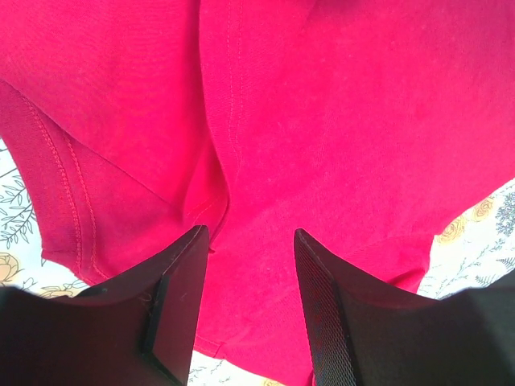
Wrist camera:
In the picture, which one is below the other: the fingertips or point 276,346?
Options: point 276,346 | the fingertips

point 276,346

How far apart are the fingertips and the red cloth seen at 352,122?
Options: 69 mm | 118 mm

118 mm

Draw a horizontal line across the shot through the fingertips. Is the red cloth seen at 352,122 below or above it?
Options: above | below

above

